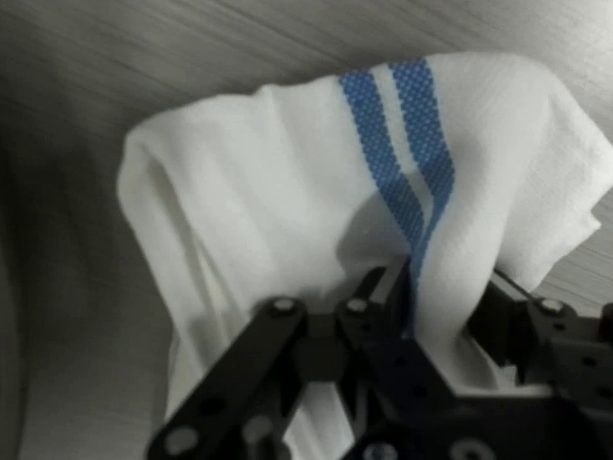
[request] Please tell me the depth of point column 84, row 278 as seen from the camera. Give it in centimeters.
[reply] ~16.9 cm
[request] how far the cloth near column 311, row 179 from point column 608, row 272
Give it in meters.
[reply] ~0.121 m
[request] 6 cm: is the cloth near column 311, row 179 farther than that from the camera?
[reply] yes
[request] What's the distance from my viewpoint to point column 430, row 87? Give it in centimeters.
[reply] ~13.2 cm
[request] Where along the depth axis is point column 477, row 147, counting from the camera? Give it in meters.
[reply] ~0.133 m
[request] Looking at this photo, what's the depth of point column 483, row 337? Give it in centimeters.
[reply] ~12.6 cm
